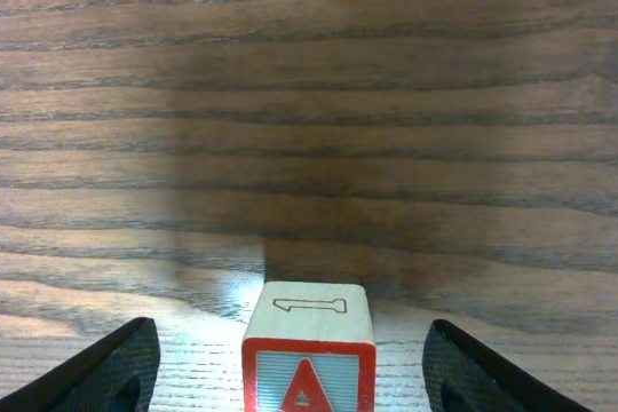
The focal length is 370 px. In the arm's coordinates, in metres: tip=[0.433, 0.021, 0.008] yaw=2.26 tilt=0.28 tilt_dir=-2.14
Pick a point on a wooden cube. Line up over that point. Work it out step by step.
Wooden cube: at (309, 349)
Spot straight below the gripper: (284, 337)
Error right in the image ≈ 0.006 m
Error up in the image ≈ 0.006 m, ignoring height (the point only appears below the landing spot because of the viewpoint)
Image right, in the arm's axes = (cos(yaw), sin(yaw)) = (cos(2.26), sin(2.26)) = (-0.636, 0.772)
Image up, in the arm's axes = (-sin(yaw), cos(yaw)) = (-0.772, -0.636)
Move = error right * image right + error up * image up = 0.006 * (-0.636, 0.772) + 0.006 * (-0.772, -0.636) = (-0.008, 0.001) m
New position = tip + move = (0.433, 0.021) + (-0.008, 0.001) = (0.425, 0.022) m
Length of the move = sqrt((-0.008)^2 + 0.001^2) = 0.008 m
Lined up before the move (within 0.02 m)? 0.008 < 0.02, so yes
